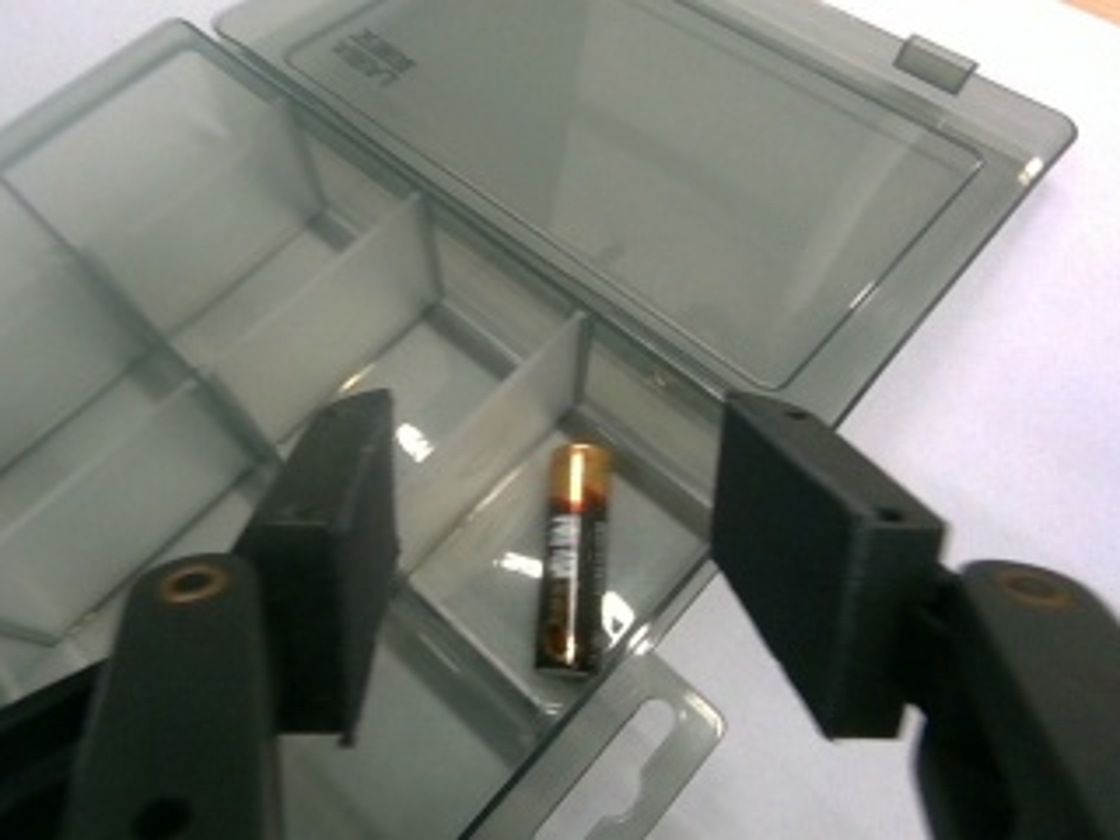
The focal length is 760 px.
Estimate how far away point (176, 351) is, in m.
0.206
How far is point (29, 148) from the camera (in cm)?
19.3
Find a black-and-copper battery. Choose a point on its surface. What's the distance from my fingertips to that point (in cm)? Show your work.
Where the fingertips would meet: at (545, 463), depth ≈ 11.2 cm
Black-and-copper battery: at (572, 635), depth ≈ 16.0 cm
Forward = object depth - fingertip depth = 16.0 - 11.2 = 4.8 cm
Right of the fingertips ≈ 0.9 cm
Down from the fingertips ≈ 3.9 cm
Total distance = √(forward² + right² + down²) = √(4.8² + 0.9² + 3.9²) = 6.2 cm
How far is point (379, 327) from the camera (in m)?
0.192
